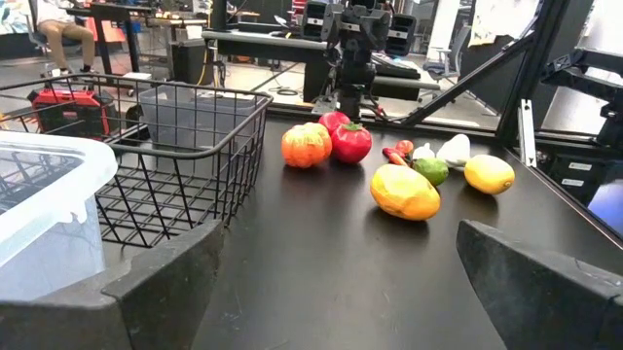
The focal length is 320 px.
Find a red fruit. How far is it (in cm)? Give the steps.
Pixel: (351, 139)
Edges: (351, 122), (351, 162)
Apparent size = 162 − 122 = 40 px
Physical size ≈ 6.7 cm
Depth = focal length × physical size / apparent size = 320 × 6.7 / 40 = 53.6 cm
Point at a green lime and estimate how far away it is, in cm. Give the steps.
Pixel: (431, 166)
Edges: (421, 158), (445, 179)
Apparent size = √((445 − 421)² + (179 − 158)²) = 32 px
Physical size ≈ 4.8 cm
Depth = focal length × physical size / apparent size = 320 × 4.8 / 32 = 48.0 cm
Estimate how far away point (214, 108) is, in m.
0.508
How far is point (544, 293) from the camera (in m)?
0.071
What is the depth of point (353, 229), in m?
0.371
